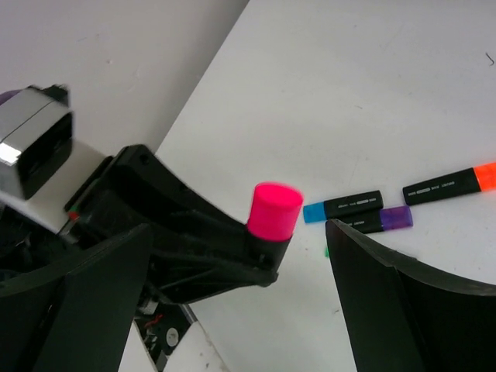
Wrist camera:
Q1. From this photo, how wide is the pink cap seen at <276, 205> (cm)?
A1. Approx. 2.4 centimetres

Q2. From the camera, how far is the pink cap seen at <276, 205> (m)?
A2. Approx. 0.152 metres

